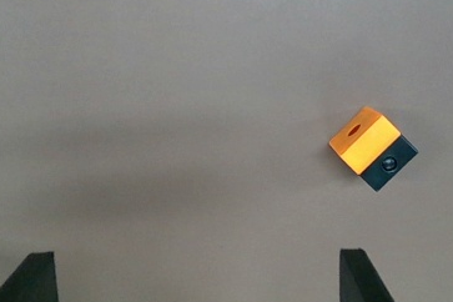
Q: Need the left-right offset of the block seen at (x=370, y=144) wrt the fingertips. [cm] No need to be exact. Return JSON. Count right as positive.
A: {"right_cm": 18}
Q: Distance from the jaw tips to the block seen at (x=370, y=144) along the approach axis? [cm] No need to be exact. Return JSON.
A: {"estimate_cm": 41}
